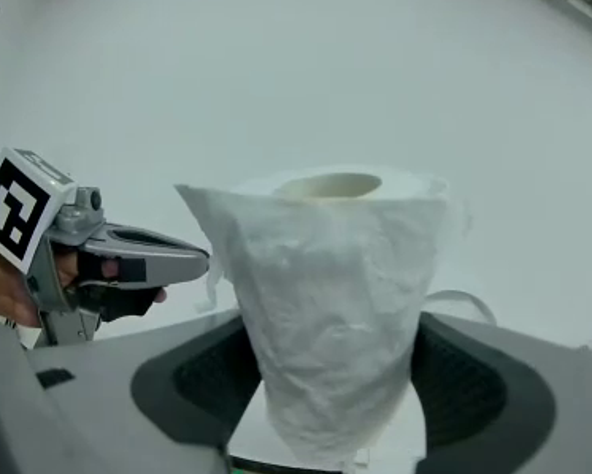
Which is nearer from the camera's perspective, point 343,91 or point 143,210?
point 343,91

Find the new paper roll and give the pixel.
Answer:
[329, 263]

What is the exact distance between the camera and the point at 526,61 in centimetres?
55.6

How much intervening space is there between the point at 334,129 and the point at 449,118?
0.416 m

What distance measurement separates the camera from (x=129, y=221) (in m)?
0.827

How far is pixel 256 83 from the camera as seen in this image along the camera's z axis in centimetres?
70.8

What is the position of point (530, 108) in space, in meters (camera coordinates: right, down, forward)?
(0.932, -0.484, 0.587)

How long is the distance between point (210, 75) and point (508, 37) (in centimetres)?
126.9

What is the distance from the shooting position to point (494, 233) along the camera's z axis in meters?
0.671

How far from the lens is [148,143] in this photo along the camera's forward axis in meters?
0.783

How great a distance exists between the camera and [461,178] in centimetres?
66.5

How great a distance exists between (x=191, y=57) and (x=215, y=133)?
0.343 meters

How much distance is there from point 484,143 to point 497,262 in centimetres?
43.6

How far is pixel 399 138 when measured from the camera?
26.62 inches

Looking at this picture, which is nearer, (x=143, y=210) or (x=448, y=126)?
(x=448, y=126)

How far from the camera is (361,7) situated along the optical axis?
627mm

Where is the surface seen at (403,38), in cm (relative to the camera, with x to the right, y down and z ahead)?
(37.6, -71.8, 62.7)
